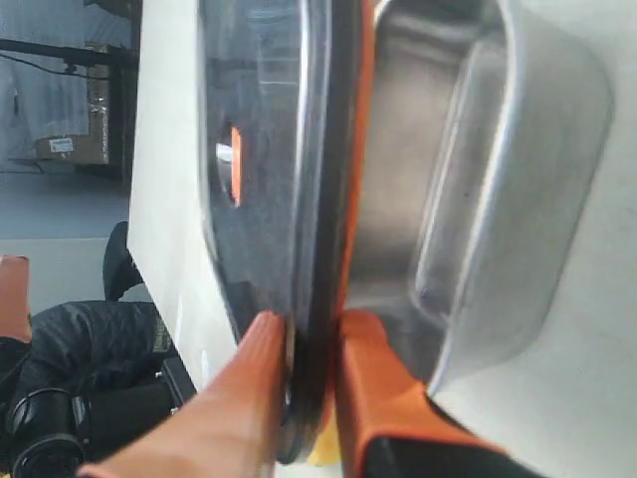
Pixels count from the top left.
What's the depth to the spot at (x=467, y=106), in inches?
8.1 in
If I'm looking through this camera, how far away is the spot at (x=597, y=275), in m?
0.162 m
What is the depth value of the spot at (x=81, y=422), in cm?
49.6 cm
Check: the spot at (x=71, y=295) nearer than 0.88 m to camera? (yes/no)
no
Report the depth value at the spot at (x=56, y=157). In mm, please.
1837 mm
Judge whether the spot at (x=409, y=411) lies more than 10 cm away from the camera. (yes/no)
no
